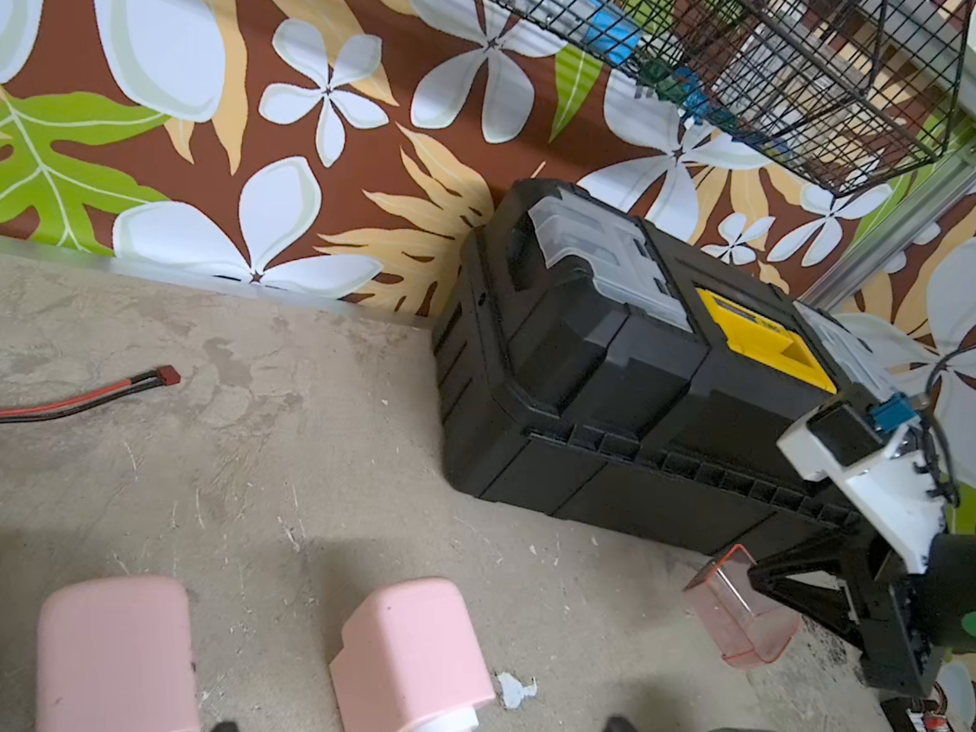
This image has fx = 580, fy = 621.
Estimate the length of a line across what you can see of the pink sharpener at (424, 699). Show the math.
Physical size: about 8.2 cm
Edges: (345, 728), (490, 677)
Size in the image = sqrt((490 - 345)^2 + (728 - 677)^2) = 154 px
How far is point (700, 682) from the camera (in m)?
0.457
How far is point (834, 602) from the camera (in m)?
0.364
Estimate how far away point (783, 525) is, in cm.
51.0
